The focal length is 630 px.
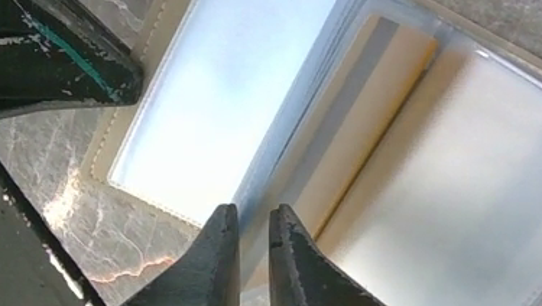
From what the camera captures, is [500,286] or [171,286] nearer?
[171,286]

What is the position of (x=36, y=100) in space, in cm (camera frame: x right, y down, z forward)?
(-6.8, -1.5, 17.9)

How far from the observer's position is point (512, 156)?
6.99 inches

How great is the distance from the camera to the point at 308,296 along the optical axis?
9.1 centimetres

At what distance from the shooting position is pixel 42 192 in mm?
269

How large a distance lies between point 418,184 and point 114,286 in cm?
13.1

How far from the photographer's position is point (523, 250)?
0.178m

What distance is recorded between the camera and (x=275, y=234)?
0.408 feet

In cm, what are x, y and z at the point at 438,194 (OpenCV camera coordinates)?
(5.0, 1.2, 18.9)

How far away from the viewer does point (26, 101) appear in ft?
0.581

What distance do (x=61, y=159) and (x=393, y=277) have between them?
0.486 ft

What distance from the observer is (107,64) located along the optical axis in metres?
0.180

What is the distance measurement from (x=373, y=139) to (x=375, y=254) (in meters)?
0.036

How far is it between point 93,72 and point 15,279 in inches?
5.53

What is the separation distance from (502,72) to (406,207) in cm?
4.9

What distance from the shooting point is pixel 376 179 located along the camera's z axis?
0.648ft

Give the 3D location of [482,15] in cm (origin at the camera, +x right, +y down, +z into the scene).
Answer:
(6.1, -4.0, 18.0)

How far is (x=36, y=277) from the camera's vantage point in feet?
0.891

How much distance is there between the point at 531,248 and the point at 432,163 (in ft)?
0.119
